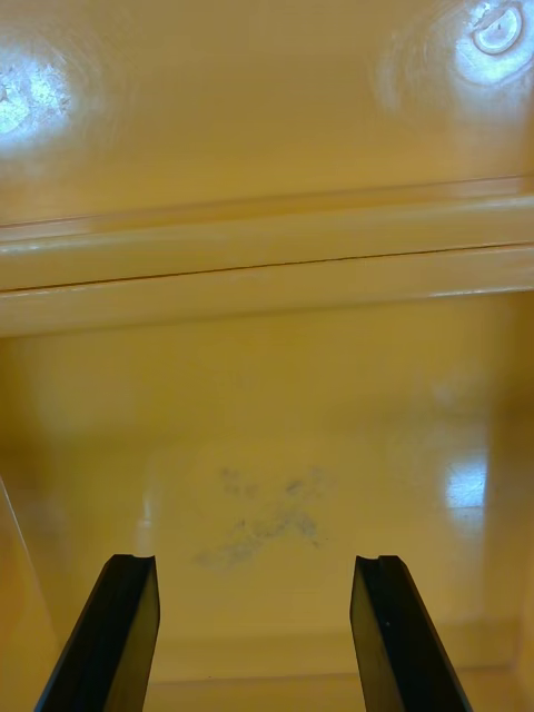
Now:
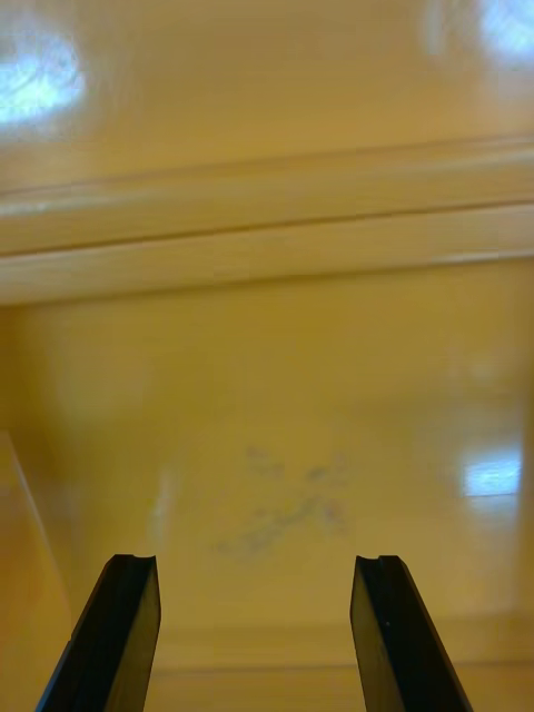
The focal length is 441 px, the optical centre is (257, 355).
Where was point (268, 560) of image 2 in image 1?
[250, 571]
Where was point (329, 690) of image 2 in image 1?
[310, 699]
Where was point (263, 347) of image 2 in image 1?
[244, 368]
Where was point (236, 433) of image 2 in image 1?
[219, 448]
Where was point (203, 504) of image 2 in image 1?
[187, 517]
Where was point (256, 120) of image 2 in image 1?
[237, 163]
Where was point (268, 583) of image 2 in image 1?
[251, 594]
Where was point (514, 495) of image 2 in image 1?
[480, 505]
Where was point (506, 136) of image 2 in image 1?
[460, 179]
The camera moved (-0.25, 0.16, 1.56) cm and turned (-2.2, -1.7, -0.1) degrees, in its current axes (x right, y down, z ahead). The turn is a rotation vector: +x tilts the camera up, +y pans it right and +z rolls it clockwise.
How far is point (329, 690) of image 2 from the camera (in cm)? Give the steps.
Match in image 1: (310, 699)
Lens distortion: too large to triangulate
Depth ~ 27.3 cm
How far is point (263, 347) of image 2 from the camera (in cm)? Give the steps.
Match in image 1: (244, 368)
Lens distortion: small
Without the rotation = (244, 368) rotated by (2.2, 1.7, 0.1) degrees = (257, 351)
Shift in x = 257 - 263 = -6 px, too small to triangulate
Depth ~ 20.6 cm
